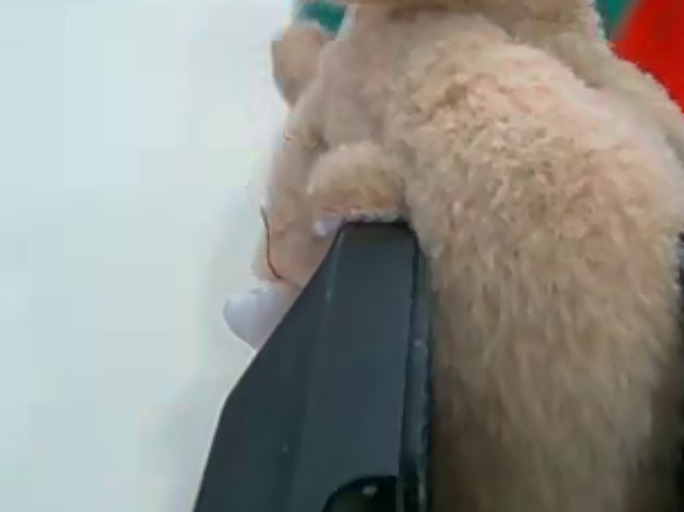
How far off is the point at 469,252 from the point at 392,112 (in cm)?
1.9

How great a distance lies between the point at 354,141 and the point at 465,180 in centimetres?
1.8

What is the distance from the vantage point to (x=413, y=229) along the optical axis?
0.078 m

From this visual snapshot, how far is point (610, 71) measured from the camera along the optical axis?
0.301 ft

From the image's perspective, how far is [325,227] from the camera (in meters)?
0.086

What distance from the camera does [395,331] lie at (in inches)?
2.64

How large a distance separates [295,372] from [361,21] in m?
0.044

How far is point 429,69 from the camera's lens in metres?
0.084

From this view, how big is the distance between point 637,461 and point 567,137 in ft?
0.088

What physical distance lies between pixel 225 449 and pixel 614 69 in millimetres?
57

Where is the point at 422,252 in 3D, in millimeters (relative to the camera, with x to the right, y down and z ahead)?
(7, 0, 76)

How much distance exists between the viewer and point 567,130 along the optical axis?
0.074m

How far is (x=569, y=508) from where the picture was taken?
7.0cm

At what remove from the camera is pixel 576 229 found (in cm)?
7.0

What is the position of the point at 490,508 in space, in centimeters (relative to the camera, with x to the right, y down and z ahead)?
(1.2, 2.0, 7.1)

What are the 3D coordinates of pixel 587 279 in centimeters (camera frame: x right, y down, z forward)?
(1.9, 0.2, 6.9)

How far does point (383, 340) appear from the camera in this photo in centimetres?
6.7
